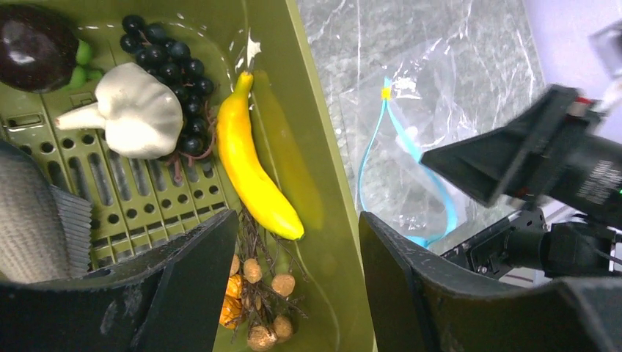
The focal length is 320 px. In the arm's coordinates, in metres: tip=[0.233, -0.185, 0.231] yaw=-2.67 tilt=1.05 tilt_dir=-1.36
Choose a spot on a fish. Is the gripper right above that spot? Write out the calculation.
Fish: pixel (44, 213)
Going straight down, the gripper lands at: (225, 212)
Error right in the picture ≈ -0.147 m
Error up in the picture ≈ -0.002 m
Picture right, in the arm's axes = (cos(yaw), sin(yaw)) = (cos(-2.67), sin(-2.67)) = (-0.891, -0.454)
Picture up, in the arm's axes = (-sin(yaw), cos(yaw)) = (0.454, -0.891)
Move = error right · picture right + error up · picture up = -0.147 · (-0.891, -0.454) + (-0.002) · (0.454, -0.891) = (0.130, 0.069) m
Target = tip + move = (0.233, -0.185) + (0.130, 0.069) = (0.363, -0.116) m
Length of the move = √(0.130² + 0.069²) = 0.147 m
Lined up (within 0.02 m)? 0.147 ≥ 0.02, so no
